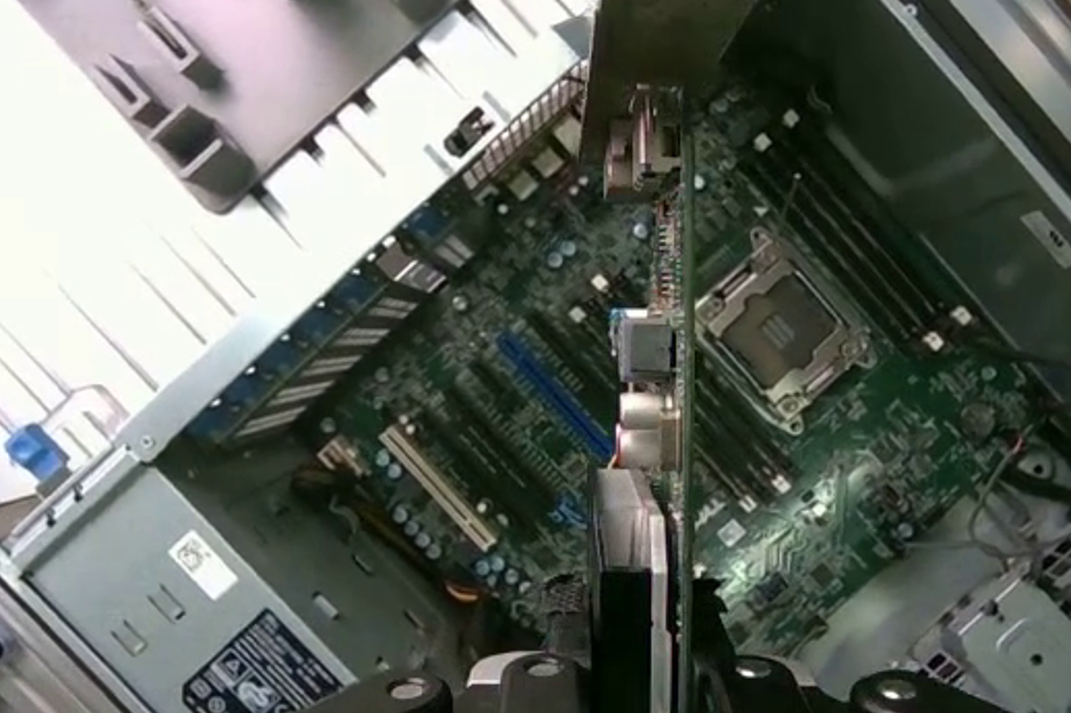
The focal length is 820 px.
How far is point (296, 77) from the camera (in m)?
0.461
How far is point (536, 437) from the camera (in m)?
0.456
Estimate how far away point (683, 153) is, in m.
0.131
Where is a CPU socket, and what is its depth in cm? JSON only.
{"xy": [778, 323], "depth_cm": 45.4}
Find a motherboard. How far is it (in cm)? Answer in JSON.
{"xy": [846, 416], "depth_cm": 45.9}
